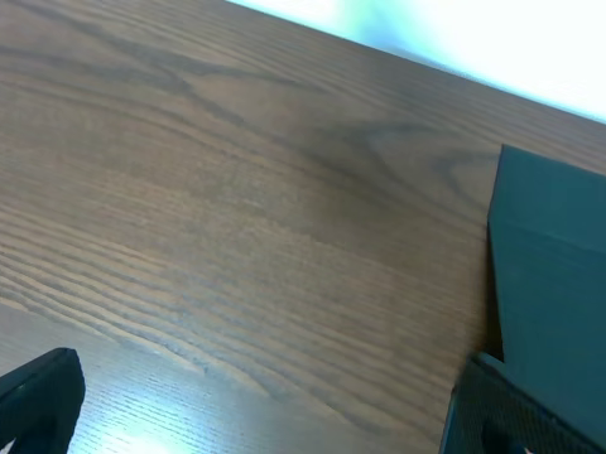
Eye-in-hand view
Pixel column 355, row 269 has a depth from the camera of 38 centimeters.
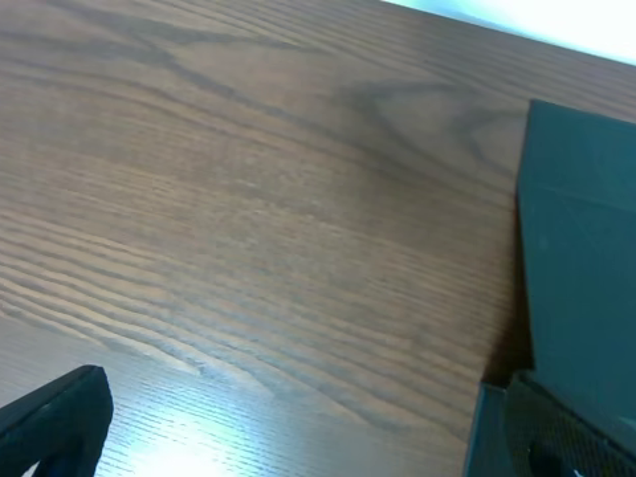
Pixel column 48, row 367 has a depth from the camera of 32 centimeters.
